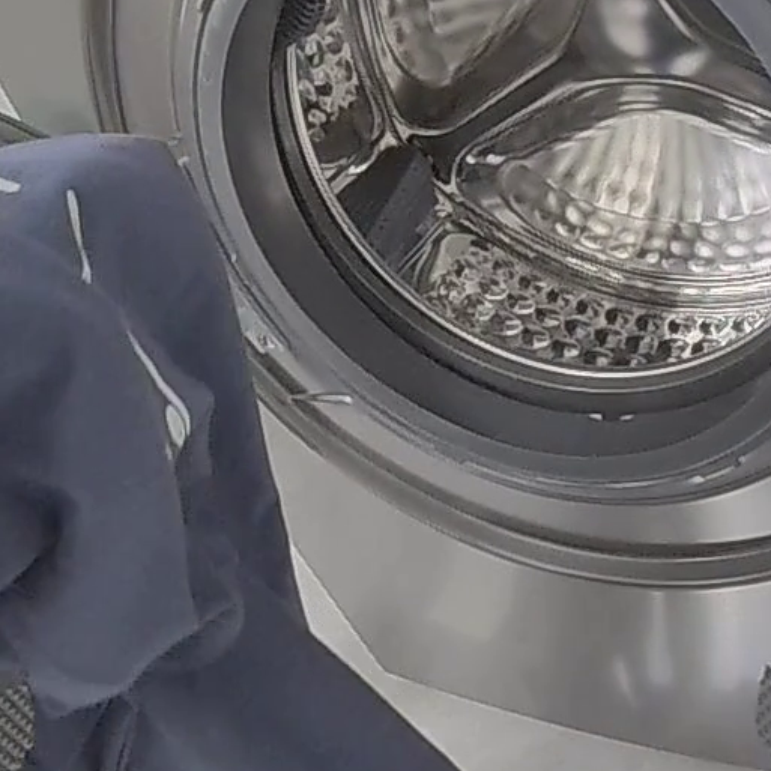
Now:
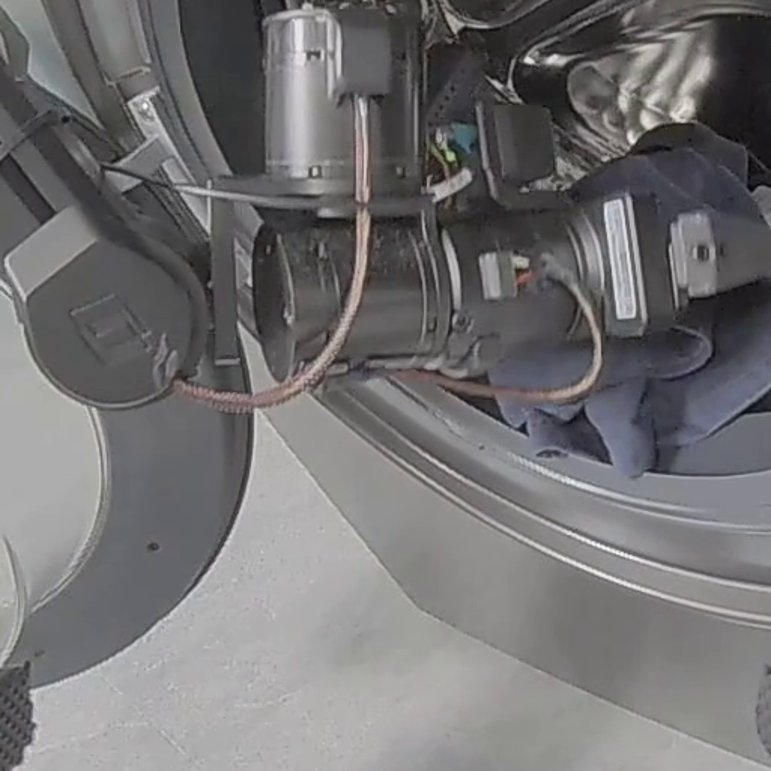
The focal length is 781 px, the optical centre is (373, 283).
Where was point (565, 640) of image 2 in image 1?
[536, 669]
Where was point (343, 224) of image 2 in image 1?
moved
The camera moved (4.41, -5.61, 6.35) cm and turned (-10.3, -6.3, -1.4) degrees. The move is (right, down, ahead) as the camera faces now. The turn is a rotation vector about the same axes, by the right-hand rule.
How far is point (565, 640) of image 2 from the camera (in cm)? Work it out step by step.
In image 1: (536, 669)
Lens distortion: too large to triangulate
Depth by eye ≈ 50.0 cm
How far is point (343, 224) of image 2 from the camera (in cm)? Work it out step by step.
In image 1: it moved, so can't triangulate
Depth by eye ≈ 24.6 cm
